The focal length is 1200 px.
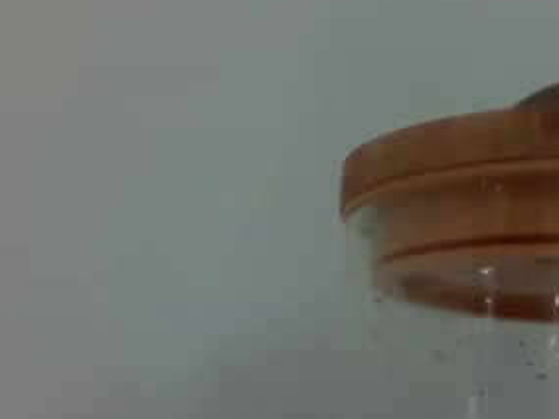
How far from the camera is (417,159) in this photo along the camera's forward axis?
0.304 m

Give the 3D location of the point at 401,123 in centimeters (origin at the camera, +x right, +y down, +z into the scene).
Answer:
(4.8, -3.4, 47.2)

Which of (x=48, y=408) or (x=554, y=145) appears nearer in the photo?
(x=554, y=145)

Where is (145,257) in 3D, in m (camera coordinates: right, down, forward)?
(-0.050, 0.018, 0.447)

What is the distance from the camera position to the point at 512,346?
30.1 centimetres

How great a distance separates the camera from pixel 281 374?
1.461ft

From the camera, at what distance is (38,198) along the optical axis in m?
0.448

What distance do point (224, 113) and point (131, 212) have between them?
0.052 m

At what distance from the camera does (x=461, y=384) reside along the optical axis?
0.309m

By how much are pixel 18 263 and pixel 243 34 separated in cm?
12.3

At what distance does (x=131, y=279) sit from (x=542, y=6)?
20.0 cm

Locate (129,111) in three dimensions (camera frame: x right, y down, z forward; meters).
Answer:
(-0.056, -0.037, 0.459)

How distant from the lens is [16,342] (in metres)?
0.435

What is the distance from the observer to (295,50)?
0.473 m

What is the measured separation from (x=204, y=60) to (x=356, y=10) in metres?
0.064

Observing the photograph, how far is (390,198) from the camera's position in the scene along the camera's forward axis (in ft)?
1.036

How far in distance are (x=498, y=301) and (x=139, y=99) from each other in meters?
0.202

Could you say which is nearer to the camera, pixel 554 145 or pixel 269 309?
pixel 554 145

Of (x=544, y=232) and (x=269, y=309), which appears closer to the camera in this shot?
(x=544, y=232)

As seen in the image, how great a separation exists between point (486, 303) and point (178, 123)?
0.618ft

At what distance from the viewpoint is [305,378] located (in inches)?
17.57
